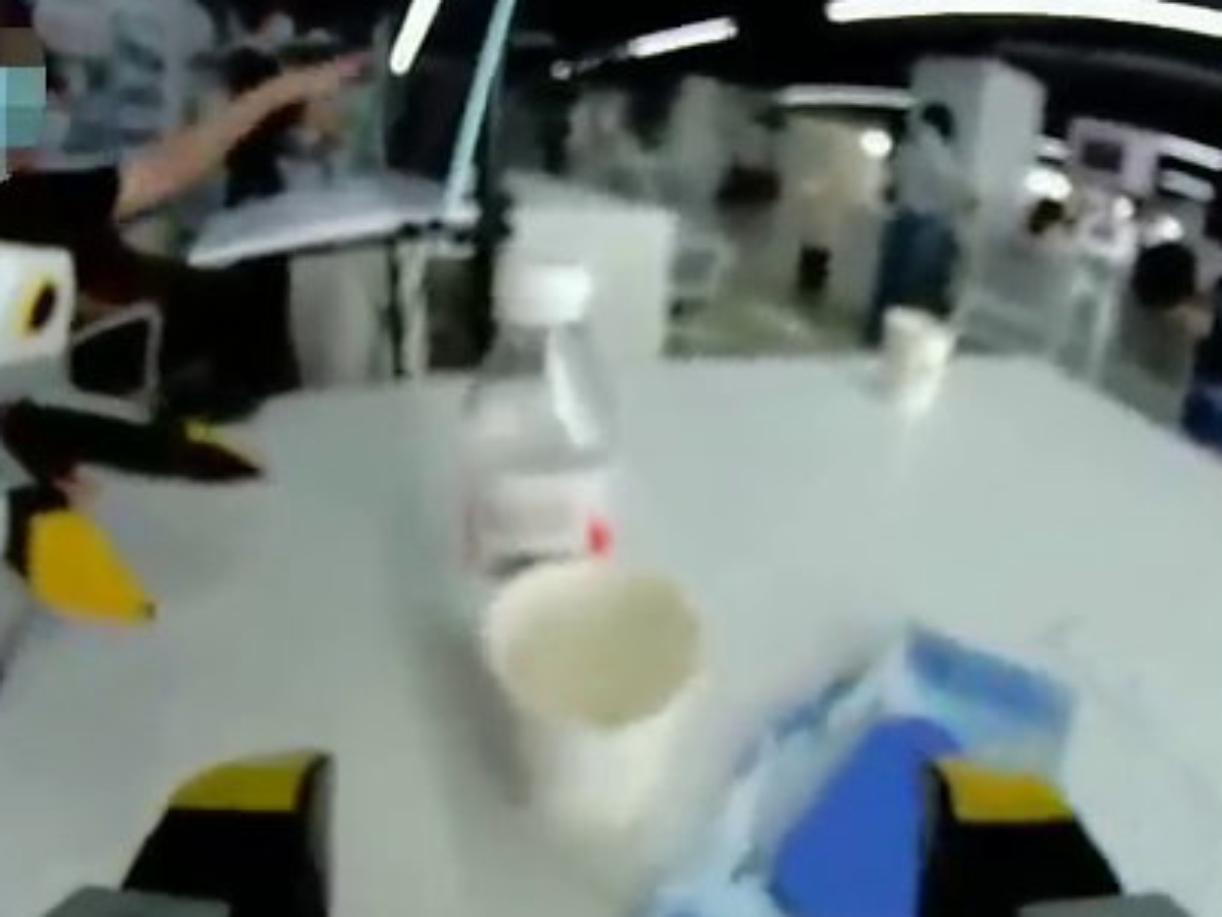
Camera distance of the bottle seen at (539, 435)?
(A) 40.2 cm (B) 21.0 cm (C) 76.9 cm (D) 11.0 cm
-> B
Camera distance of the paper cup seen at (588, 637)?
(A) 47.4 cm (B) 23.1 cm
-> B
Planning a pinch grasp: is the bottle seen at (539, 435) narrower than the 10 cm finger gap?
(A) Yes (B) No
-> A
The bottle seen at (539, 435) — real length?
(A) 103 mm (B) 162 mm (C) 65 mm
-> A
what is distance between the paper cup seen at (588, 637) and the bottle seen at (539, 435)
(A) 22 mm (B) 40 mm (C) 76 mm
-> C
